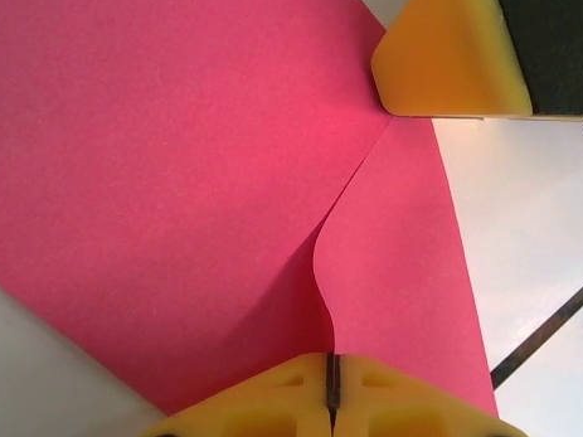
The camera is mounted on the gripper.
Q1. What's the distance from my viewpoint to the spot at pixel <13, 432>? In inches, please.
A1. It's roughly 3 in from the lens.

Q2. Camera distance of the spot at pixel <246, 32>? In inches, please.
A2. Around 4 in.

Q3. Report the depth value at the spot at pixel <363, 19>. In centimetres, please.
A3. 12 cm.

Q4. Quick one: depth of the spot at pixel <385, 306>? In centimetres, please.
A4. Looks like 11 cm.

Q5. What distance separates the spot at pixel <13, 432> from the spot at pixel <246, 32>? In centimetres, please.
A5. I'd say 8 cm.

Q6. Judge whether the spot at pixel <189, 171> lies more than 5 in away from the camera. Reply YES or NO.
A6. NO.

